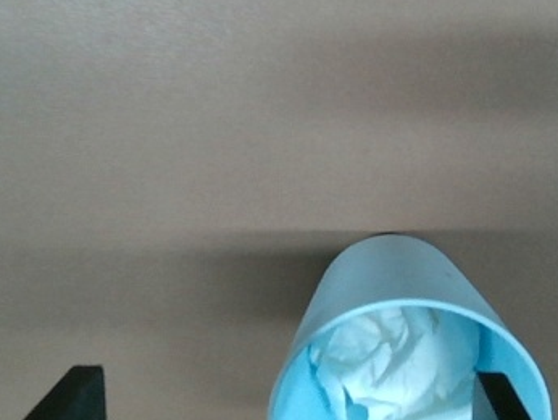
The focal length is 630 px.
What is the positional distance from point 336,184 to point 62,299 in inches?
4.79

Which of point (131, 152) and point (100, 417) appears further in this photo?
point (131, 152)

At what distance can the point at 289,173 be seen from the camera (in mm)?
239

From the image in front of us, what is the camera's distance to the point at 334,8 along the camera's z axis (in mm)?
219

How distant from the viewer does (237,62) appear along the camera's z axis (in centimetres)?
22.8

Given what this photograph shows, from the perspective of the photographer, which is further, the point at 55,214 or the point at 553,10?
the point at 55,214

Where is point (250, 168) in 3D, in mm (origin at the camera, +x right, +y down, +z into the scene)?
(-10, -16, 240)

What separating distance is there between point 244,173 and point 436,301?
10.0 centimetres

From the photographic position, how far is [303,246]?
0.247m

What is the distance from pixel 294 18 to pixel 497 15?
2.87 inches

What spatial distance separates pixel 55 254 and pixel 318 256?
0.105 metres

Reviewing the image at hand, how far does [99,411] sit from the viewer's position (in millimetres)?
155

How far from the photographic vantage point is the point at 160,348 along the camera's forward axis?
0.266m

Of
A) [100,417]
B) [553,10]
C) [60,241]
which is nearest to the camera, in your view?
[100,417]

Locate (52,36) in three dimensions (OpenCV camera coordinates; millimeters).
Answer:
(-83, -64, 233)

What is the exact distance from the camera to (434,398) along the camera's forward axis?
212 millimetres

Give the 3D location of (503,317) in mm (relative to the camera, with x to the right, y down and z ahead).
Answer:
(90, 43, 247)

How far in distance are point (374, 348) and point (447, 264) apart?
40 millimetres

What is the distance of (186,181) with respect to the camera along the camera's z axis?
244 millimetres

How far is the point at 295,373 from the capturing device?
0.202 m

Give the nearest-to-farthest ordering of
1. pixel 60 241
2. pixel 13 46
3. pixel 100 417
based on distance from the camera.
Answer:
pixel 100 417, pixel 13 46, pixel 60 241

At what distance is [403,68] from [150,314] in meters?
0.140

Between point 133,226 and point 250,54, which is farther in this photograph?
point 133,226
